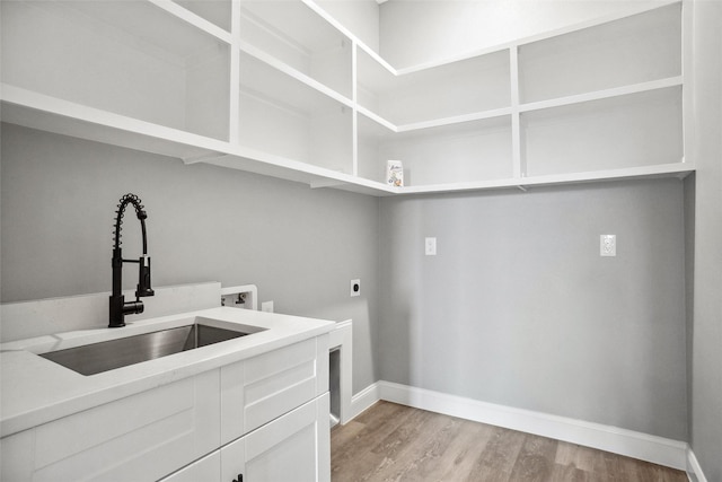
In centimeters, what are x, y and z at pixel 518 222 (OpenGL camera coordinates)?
(99, 11, -238)

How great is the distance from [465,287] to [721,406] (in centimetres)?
135

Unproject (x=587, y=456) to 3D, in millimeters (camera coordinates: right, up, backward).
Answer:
(1227, -1168, -2062)

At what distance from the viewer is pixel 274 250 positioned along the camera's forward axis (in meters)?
1.98

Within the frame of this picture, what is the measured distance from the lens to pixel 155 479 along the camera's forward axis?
0.85 metres

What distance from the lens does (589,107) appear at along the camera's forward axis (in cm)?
215

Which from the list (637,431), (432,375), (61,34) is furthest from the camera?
(432,375)

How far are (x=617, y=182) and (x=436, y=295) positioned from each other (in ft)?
4.15

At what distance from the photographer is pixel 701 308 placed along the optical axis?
5.49ft

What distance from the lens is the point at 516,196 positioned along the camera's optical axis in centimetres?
238

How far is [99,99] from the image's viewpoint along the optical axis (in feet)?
4.32

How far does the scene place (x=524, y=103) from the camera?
236 centimetres

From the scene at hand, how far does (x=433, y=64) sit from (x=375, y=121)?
54 centimetres

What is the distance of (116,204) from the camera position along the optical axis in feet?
4.42

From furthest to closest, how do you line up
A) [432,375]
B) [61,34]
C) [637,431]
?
[432,375], [637,431], [61,34]

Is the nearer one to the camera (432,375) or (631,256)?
(631,256)

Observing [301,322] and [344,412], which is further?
[344,412]

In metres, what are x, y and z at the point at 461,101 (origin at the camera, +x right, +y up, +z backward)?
(0.69, 0.95, -2.59)

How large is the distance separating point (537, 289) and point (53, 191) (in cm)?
238

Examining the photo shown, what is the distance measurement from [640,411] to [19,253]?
9.28 feet

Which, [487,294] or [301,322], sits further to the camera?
[487,294]

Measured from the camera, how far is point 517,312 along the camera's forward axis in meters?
2.38

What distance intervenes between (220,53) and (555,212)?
1958 millimetres
